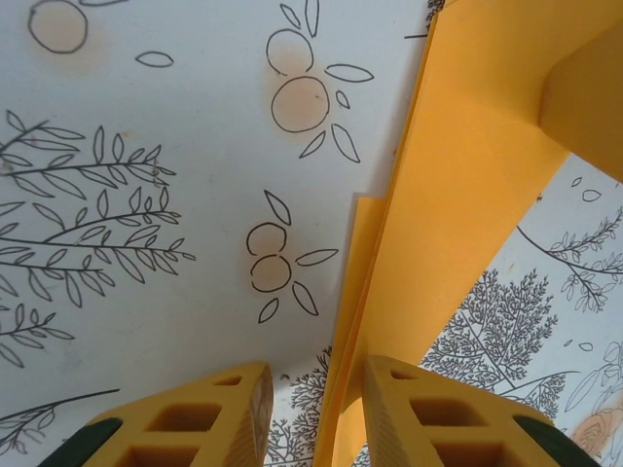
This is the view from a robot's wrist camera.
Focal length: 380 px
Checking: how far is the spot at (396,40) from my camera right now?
Depth: 8.2cm.
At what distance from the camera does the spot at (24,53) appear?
6.1cm.
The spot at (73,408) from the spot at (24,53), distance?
That's roughly 6.7cm.
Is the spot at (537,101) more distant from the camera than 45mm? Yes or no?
Yes
